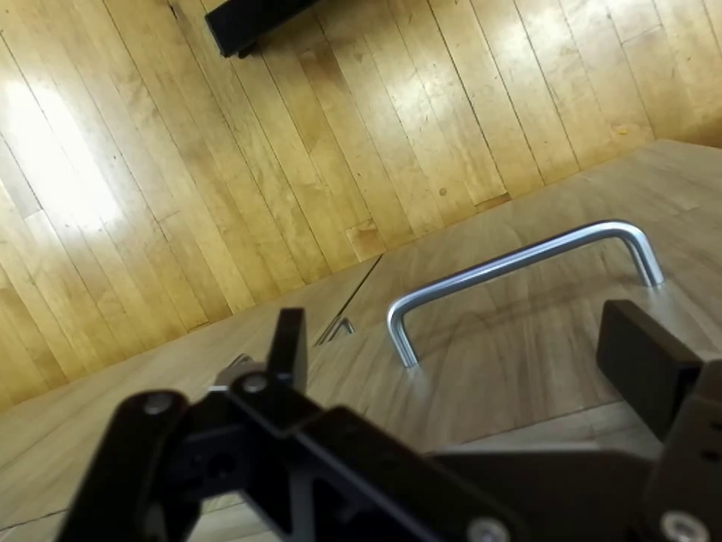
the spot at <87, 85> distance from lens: 102 centimetres.
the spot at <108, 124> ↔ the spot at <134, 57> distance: 13 centimetres.
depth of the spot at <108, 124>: 103 centimetres.
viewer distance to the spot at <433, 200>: 93 centimetres.
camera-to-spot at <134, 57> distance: 99 centimetres.
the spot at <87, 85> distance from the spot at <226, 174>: 32 centimetres.
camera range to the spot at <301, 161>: 96 centimetres.
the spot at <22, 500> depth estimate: 50 centimetres.
